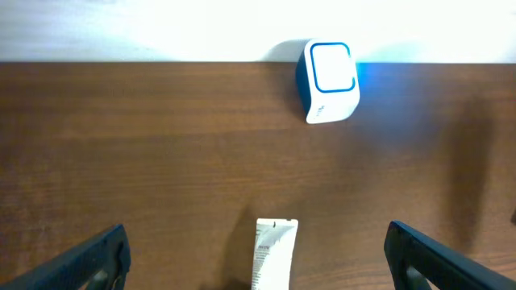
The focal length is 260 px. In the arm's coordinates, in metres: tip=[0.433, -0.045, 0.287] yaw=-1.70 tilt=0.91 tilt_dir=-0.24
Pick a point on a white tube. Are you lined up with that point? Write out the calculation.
White tube: at (271, 242)
Spot straight below the gripper: (227, 262)
Error right in the image ≈ 0.053 m
Error up in the image ≈ 0.023 m
Image right, in the arm's axes = (cos(yaw), sin(yaw)) = (cos(-1.70), sin(-1.70)) = (-0.129, -0.992)
Image up, in the arm's axes = (-sin(yaw), cos(yaw)) = (0.992, -0.129)
Move = error right × image right + error up × image up = 0.053 × (-0.129, -0.992) + 0.023 × (0.992, -0.129) = (0.016, -0.056) m
New position = tip + move = (0.433, -0.045) + (0.016, -0.056) = (0.449, -0.101) m
Length of the move = √(0.016² + (-0.056)²) = 0.058 m
Lined up (within 0.02 m)? 0.058 ≥ 0.02, so no
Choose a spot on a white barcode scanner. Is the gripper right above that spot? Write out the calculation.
White barcode scanner: at (326, 79)
Spot straight below the gripper: (227, 262)
Error right in the image ≈ 0.148 m
Error up in the image ≈ 0.282 m
Image right, in the arm's axes = (cos(yaw), sin(yaw)) = (cos(-1.70), sin(-1.70)) = (-0.129, -0.992)
Image up, in the arm's axes = (-sin(yaw), cos(yaw)) = (0.992, -0.129)
Move = error right × image right + error up × image up = 0.148 × (-0.129, -0.992) + 0.282 × (0.992, -0.129) = (0.261, -0.183) m
New position = tip + move = (0.433, -0.045) + (0.261, -0.183) = (0.694, -0.228) m
Length of the move = √(0.261² + (-0.183)²) = 0.319 m
Lined up (within 0.02 m)? 0.319 ≥ 0.02, so no
